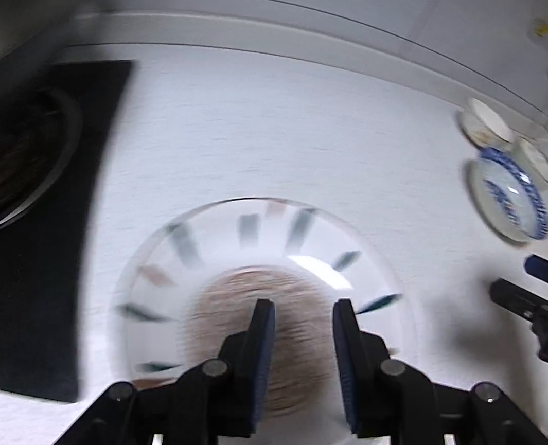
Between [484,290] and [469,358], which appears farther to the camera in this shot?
[484,290]

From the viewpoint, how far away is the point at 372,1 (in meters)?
0.38

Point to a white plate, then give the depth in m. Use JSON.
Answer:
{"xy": [247, 239], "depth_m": 0.228}

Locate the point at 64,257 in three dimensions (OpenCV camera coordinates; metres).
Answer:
(-0.168, 0.028, 0.212)

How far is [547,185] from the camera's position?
41.3 cm

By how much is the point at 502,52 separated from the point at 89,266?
2.447ft

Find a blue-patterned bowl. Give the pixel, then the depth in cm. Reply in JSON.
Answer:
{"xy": [510, 198], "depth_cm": 41.5}

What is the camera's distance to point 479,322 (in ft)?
0.91

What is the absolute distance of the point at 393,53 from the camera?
18.44 inches

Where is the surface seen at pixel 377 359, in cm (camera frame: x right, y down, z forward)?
(2.9, 3.9, 8.1)

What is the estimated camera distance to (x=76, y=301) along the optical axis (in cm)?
19.8

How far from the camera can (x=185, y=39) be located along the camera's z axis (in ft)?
1.32

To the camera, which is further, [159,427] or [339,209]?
[339,209]

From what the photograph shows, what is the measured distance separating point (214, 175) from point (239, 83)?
16.3 cm

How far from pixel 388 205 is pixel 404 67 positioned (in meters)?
0.32

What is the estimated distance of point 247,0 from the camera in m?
0.38

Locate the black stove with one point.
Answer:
(0, 188)

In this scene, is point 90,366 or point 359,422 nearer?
point 359,422

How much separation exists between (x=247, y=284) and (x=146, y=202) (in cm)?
12.0

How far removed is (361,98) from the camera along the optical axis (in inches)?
17.41
